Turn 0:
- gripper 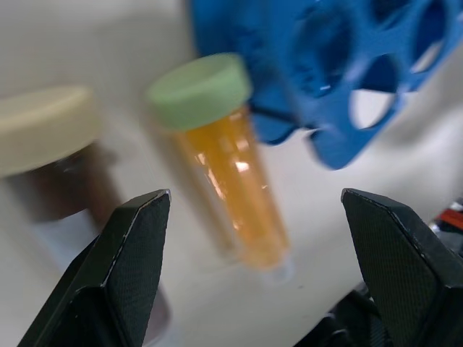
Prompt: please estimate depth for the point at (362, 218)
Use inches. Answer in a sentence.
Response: The z-distance from the camera to the point at (362, 218) is 3.5 inches.

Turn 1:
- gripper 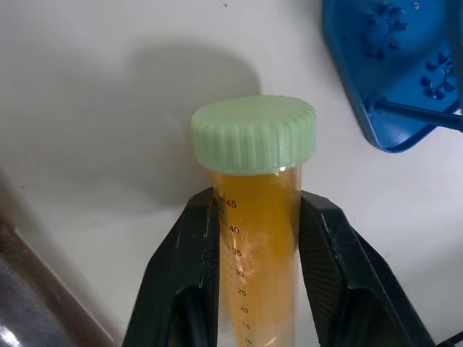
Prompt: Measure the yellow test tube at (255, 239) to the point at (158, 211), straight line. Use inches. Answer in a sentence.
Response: distance from the yellow test tube at (255, 239) to the point at (158, 211) is roughly 1.4 inches

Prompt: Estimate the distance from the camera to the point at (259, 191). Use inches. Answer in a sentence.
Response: The point at (259, 191) is at a depth of 3.3 inches.

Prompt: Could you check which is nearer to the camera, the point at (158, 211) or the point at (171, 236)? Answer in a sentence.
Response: Between the point at (158, 211) and the point at (171, 236), the lens is nearest to the point at (171, 236).

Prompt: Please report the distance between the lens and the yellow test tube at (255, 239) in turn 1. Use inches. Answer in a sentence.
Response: Seen from the camera, the yellow test tube at (255, 239) in turn 1 lies at a depth of 3.6 inches.

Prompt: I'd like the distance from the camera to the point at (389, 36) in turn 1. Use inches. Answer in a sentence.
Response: The z-distance from the camera to the point at (389, 36) in turn 1 is 3.9 inches.

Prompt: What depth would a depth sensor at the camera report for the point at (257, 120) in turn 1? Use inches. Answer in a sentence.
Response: Along the camera's viewing axis, the point at (257, 120) in turn 1 is 3.0 inches out.

